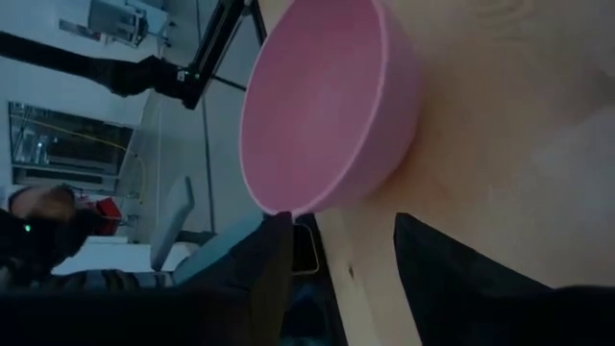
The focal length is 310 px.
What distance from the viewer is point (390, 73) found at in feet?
0.483

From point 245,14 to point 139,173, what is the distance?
4.717 meters

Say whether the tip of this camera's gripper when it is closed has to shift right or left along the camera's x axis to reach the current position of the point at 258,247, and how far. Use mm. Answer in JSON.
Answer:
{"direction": "left", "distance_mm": 24}

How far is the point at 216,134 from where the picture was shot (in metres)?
2.470

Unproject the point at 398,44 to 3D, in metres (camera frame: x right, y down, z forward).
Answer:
(0.044, -0.066, 0.157)

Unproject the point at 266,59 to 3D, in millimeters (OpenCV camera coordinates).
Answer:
(-35, -92, 248)

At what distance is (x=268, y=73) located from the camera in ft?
0.831

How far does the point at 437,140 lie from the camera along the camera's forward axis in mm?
195

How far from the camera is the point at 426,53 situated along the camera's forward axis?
0.210 meters

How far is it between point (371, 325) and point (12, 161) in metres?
5.648

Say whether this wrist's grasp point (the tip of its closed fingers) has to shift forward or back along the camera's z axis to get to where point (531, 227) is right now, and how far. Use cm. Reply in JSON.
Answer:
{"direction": "forward", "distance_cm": 3.9}

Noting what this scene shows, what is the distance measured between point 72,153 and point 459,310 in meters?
5.610

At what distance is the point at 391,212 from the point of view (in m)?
0.216

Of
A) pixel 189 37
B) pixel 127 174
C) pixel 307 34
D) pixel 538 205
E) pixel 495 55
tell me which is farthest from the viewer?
pixel 127 174

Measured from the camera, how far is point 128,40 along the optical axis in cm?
449.0

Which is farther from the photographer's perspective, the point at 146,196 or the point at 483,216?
the point at 146,196

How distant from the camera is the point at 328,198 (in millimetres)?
165

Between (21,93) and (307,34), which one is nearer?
(307,34)

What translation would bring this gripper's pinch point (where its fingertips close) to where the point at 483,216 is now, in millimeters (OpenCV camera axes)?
(82, 4, 57)

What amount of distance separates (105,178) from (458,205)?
5558mm

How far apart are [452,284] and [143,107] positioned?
5516 mm

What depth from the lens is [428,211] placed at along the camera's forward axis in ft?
0.635

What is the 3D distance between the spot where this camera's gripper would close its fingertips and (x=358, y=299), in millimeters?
142

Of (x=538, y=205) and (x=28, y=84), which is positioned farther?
(x=28, y=84)

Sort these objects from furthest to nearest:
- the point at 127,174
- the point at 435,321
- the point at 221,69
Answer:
the point at 127,174
the point at 221,69
the point at 435,321

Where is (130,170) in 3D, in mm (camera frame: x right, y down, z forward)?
(-2647, -64, 4571)

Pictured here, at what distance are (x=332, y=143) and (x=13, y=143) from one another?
18.232 feet
